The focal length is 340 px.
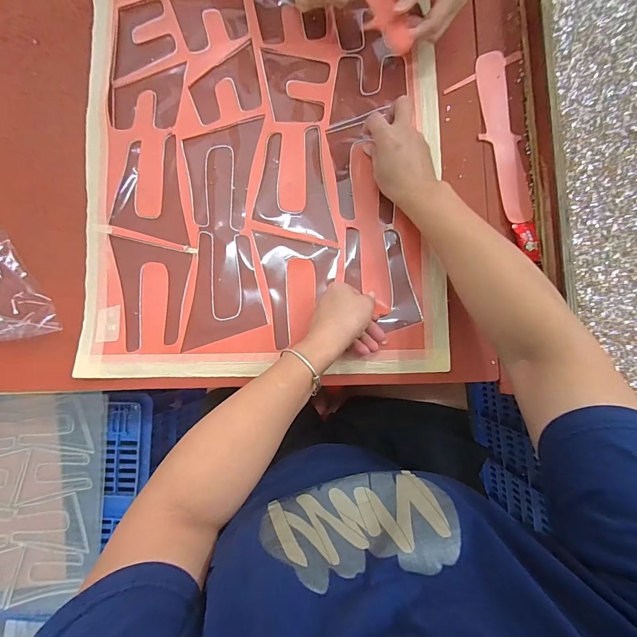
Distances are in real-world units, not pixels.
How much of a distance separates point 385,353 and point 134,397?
58.5cm

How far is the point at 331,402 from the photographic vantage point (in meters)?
0.832

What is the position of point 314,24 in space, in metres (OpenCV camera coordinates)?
(-0.005, -0.407, 0.469)

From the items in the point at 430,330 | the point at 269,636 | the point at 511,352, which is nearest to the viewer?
the point at 269,636

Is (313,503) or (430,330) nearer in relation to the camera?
(313,503)

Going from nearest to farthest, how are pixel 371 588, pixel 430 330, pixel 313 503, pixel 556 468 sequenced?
pixel 371 588 < pixel 556 468 < pixel 313 503 < pixel 430 330

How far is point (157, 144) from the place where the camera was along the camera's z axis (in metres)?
0.462

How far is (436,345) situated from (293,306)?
0.185m

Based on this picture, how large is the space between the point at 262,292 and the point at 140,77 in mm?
357

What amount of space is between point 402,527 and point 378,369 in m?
0.193

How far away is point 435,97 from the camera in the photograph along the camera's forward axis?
1.470ft

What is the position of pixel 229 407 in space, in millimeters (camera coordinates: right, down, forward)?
(-82, 82, 311)

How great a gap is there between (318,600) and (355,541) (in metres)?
0.056

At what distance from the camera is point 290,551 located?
232 mm

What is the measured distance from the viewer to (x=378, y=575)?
0.764 ft

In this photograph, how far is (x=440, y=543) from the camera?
24.1cm

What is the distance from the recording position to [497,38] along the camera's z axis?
45.4 centimetres

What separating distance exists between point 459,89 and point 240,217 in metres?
0.335

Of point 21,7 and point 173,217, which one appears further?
point 21,7

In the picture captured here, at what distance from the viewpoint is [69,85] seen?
0.479 m

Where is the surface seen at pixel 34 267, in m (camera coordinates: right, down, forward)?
(-0.389, -0.069, 0.464)

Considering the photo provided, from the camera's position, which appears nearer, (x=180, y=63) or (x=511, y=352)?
(x=511, y=352)

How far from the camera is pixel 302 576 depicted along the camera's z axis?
219mm
